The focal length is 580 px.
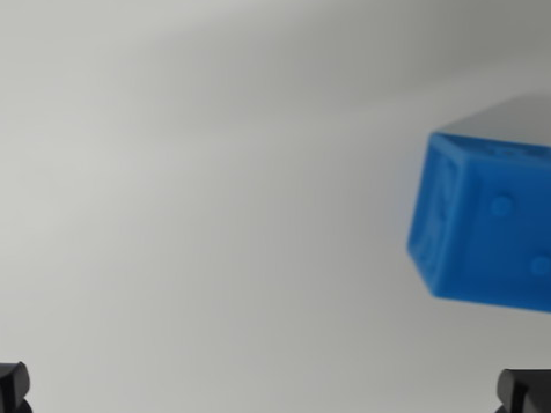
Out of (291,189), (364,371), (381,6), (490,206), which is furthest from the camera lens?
(364,371)

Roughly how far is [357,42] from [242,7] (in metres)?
0.048

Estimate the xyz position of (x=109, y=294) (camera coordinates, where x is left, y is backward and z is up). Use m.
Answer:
(0.078, -0.273, -0.041)

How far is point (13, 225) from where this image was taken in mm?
265

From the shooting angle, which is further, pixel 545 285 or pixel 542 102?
pixel 542 102

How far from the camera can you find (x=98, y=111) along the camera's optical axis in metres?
0.251

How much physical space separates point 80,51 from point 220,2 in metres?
0.061

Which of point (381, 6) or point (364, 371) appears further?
point (364, 371)

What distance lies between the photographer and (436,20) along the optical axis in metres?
0.240

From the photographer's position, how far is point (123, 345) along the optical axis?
0.280 metres

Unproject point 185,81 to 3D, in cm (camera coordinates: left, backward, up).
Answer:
(3.8, -24.8, 5.2)

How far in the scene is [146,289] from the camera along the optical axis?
272mm

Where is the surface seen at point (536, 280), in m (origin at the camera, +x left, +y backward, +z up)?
(-0.095, -0.215, -0.027)

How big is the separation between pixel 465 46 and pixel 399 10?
0.031 m

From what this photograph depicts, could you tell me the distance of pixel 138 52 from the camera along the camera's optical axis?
24.5 cm

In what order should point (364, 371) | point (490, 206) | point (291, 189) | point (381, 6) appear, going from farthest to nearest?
point (364, 371) → point (291, 189) → point (381, 6) → point (490, 206)

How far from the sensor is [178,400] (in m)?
0.287

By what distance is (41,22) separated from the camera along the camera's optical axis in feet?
0.796

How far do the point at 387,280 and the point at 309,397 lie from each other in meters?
0.071

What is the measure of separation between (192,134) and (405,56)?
0.311 feet

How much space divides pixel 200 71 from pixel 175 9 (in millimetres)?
26

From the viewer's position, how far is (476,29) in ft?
0.790

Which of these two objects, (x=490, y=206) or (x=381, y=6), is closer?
(x=490, y=206)
